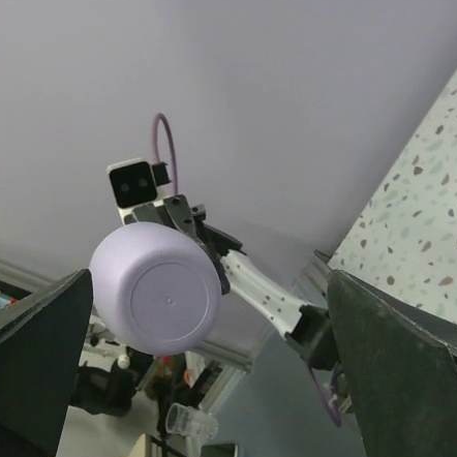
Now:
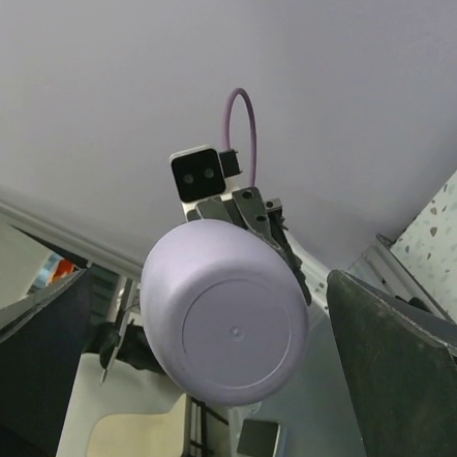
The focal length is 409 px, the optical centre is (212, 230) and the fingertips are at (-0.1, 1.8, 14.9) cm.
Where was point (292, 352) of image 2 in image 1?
[209, 312]
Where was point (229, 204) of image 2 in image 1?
[160, 209]
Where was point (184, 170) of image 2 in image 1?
[121, 180]
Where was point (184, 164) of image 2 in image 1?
[121, 175]
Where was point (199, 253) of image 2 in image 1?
[139, 244]
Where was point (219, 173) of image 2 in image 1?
[151, 182]
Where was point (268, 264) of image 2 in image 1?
[192, 251]
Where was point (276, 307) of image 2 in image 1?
[198, 282]
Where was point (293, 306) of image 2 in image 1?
[210, 281]
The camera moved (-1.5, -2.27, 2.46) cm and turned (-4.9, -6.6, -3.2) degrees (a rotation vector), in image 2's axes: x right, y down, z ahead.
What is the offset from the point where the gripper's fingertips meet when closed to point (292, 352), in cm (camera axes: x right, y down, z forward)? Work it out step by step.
Match in image 1: (209, 312)
Lens distortion: small
Corrected for the turn = (209, 312) rotated by (4.9, 6.6, 3.2) degrees = (252, 277)
Parallax in y = 277 − 352 = -75 px
Pixels from centre = 277 − 230 = 47 px
Depth = (focal length × move down − pixels from centre × move ahead) ÷ parallax = (409 × (-2.27) − 47 × 2.46) ÷ (-75) = (-928.43 − 115.62) ÷ (-75) = -1044.05 ÷ (-75) = 13.9 cm
Right of the camera = (x − centre x) × depth ÷ focal length = (292 − 212) × 13.9 ÷ 409 = 2.7 cm
Down from the camera = (y − centre y) × depth ÷ focal length = (352 − 230) × 13.9 ÷ 409 = 4.1 cm
From the fingertips = (right, down, depth) − fingertips = (2.7, 4.1, 13.9) − (-0.1, 1.8, 14.9) = (2.8, 2.3, -1.0) cm
Is that point where the fingertips would close? maybe
